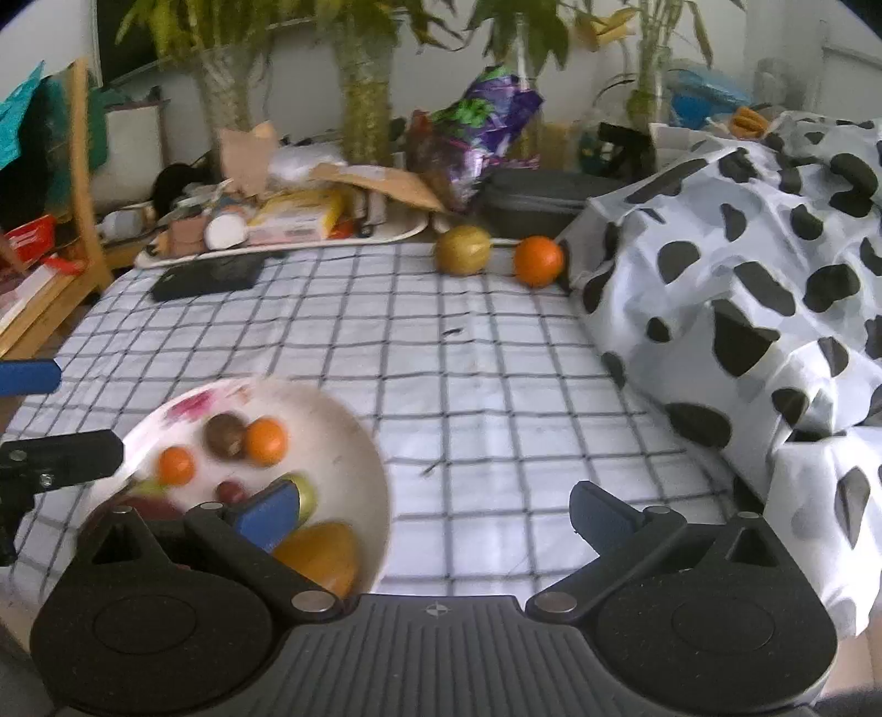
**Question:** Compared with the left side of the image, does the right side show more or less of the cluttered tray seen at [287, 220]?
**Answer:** less

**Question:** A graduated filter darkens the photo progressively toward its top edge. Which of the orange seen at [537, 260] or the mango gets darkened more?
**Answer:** the orange

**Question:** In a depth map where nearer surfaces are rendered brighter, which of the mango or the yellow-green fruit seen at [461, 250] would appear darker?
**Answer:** the yellow-green fruit

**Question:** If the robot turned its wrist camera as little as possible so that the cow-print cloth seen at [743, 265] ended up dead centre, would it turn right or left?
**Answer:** right

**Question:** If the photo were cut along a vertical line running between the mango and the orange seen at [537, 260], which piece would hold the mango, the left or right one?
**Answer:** left

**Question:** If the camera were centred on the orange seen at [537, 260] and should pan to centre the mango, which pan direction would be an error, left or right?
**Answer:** right

